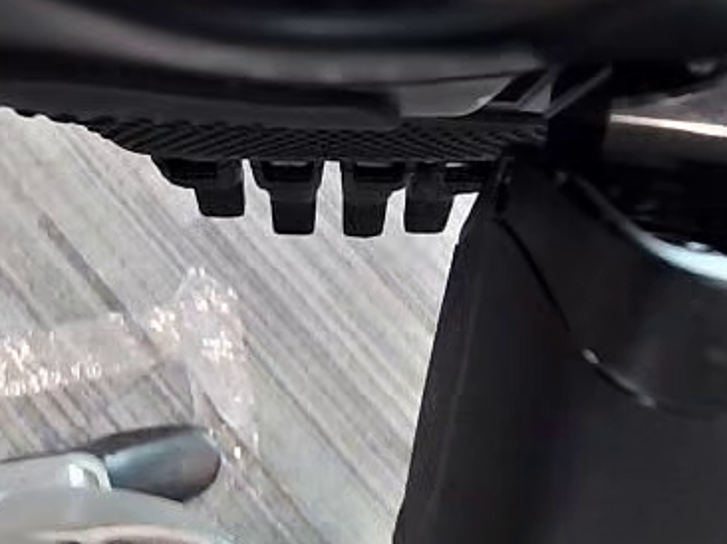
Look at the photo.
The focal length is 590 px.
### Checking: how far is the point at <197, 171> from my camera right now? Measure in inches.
4.6

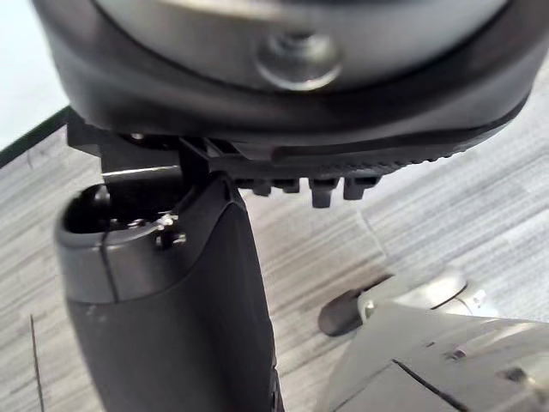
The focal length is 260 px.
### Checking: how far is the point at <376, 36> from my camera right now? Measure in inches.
1.7

